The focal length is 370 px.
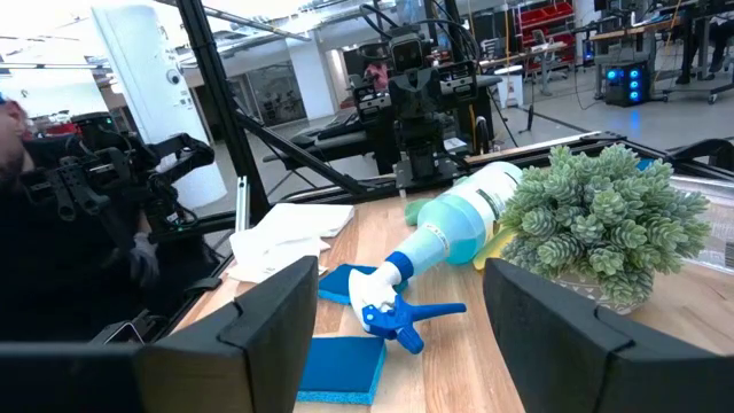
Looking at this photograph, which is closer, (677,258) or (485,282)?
(485,282)

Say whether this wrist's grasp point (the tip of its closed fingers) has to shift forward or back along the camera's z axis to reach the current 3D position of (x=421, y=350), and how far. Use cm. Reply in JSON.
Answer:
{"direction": "forward", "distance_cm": 21.7}

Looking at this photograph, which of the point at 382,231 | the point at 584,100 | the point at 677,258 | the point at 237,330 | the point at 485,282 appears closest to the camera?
the point at 237,330

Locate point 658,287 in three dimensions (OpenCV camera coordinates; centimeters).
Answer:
(27.5, 7.5, 34.9)

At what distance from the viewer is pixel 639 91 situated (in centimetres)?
428.8

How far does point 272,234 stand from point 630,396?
23.18 inches

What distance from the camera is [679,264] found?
26.7 centimetres

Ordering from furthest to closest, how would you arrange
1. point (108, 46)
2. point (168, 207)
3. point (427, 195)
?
1. point (108, 46)
2. point (168, 207)
3. point (427, 195)

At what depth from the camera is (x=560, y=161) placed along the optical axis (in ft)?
1.06

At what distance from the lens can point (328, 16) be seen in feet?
15.22

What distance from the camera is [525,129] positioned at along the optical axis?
420.8 centimetres

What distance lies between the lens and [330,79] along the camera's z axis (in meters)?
4.85

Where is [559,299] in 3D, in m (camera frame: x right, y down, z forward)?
(0.039, 0.019, 0.076)

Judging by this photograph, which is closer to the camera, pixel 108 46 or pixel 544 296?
pixel 544 296

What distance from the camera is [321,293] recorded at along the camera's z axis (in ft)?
1.52

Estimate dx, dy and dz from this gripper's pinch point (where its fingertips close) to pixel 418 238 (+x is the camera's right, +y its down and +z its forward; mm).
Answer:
(47, 15, 317)

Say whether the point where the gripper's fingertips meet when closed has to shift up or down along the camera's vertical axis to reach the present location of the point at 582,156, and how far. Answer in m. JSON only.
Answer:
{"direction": "up", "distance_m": 0.064}

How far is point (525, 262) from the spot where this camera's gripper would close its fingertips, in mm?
247

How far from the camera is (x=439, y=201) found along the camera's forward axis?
0.46 metres

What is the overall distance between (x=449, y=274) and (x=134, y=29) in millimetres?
4311

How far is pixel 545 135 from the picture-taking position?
3.85 m

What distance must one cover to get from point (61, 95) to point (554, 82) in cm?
625.9

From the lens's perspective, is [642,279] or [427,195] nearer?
[642,279]

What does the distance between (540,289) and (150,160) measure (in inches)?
34.49

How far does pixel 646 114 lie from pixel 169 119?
4989mm

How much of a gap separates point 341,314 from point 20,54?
222.43 inches

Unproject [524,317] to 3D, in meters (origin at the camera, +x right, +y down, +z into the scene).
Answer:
(0.035, 0.024, 0.082)
